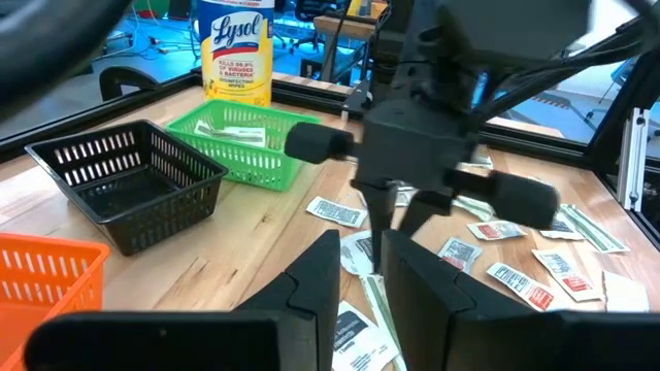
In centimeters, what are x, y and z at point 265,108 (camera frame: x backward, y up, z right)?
(-45.6, 10.9, -9.1)

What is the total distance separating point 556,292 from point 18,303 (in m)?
0.429

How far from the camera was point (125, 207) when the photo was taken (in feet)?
1.091

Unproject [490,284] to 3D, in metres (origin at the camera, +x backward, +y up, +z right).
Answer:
(-0.301, -0.087, 0.143)

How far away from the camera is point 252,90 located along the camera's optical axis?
51.9 cm

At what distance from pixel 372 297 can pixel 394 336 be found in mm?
37

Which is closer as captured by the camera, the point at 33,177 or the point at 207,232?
the point at 207,232

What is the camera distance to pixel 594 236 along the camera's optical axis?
0.381m

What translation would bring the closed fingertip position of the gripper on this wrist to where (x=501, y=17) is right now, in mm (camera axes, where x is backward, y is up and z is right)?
(-31, 92, 62)

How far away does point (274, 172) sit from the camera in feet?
1.215

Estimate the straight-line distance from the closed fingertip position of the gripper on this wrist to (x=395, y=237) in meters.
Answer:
0.014

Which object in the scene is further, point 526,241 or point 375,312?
point 526,241

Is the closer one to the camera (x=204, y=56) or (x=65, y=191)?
(x=65, y=191)

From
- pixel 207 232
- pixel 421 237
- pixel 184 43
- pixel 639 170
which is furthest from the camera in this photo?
pixel 184 43

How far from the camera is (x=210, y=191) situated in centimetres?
30.8

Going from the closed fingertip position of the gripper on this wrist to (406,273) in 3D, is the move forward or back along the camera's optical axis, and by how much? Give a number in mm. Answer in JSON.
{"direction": "back", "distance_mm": 29}

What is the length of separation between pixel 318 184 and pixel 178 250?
0.177 metres

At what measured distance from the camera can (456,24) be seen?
0.144 m

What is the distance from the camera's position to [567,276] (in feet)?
1.050

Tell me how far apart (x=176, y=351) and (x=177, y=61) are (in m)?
4.104

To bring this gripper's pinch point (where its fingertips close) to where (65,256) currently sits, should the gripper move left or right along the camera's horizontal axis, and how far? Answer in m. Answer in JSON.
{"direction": "left", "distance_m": 0.182}

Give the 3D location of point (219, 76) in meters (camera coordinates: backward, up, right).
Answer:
(-0.500, 0.168, -0.170)

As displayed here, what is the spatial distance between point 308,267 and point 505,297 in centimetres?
4.1

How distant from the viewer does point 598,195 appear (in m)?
0.472

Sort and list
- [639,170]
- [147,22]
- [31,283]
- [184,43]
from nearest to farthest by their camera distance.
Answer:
[31,283], [639,170], [184,43], [147,22]

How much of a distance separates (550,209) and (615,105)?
0.454 m

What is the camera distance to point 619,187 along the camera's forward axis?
0.471 meters
